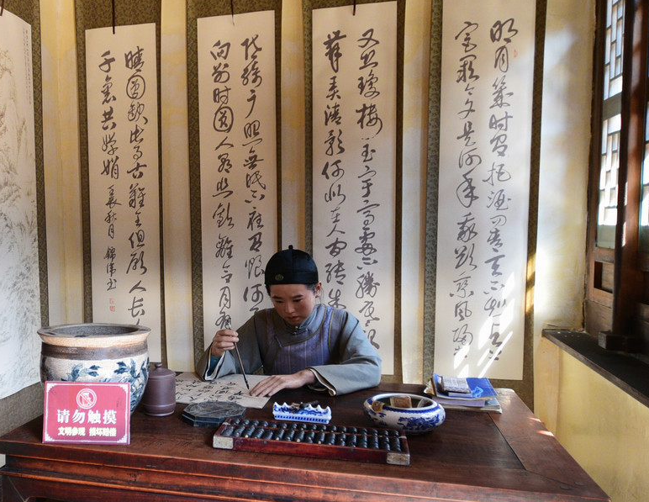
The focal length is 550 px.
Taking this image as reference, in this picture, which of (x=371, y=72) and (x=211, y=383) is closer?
(x=211, y=383)

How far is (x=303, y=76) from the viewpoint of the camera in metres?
3.23

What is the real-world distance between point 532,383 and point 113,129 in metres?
2.91

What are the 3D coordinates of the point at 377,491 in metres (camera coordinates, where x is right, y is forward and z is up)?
(0.13, 1.30, -0.58)

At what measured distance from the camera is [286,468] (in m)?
1.33

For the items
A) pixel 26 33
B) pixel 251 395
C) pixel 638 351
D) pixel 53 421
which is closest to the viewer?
pixel 53 421

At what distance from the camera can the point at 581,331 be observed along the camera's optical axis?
3037mm

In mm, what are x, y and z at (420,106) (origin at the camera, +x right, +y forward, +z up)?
(528, 3144, 802)

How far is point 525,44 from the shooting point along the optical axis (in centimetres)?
304

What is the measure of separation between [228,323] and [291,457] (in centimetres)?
195

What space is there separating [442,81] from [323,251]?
1.14 metres

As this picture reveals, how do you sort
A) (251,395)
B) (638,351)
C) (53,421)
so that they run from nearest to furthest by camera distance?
1. (53,421)
2. (251,395)
3. (638,351)

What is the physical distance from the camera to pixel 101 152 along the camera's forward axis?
3.40 metres

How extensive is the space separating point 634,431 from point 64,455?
211 cm

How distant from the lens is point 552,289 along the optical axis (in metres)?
3.09

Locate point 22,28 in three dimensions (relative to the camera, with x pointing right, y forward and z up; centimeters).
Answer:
(-174, 308, 127)

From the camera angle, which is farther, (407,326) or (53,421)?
(407,326)

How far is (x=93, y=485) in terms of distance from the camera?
1.42m

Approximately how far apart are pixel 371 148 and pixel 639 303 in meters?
1.52

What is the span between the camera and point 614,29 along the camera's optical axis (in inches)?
112

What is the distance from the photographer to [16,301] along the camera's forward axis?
2.99 meters

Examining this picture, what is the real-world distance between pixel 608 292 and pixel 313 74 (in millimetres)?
1934
